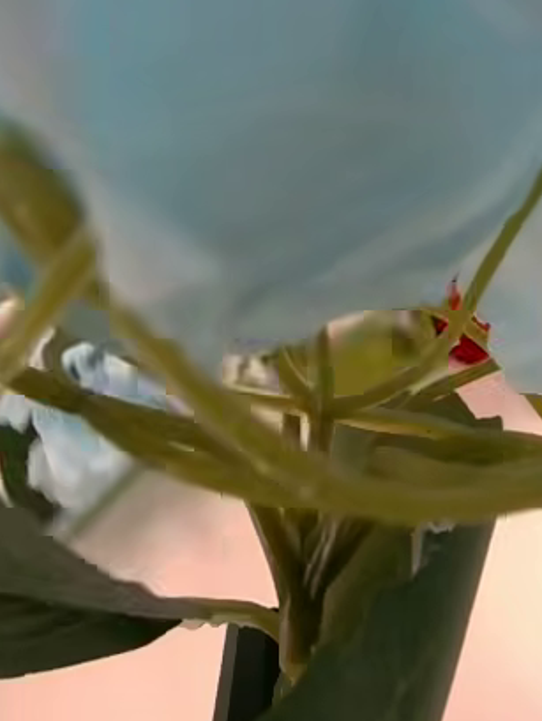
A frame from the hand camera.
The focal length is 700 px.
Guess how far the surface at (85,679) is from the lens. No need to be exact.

Roughly 0.34 m.

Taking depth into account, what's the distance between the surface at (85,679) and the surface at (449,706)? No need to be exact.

I'd say 0.17 m.

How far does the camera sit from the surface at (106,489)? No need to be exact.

Estimated at 0.36 m.

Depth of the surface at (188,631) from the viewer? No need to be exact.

I'd estimate 0.33 m.

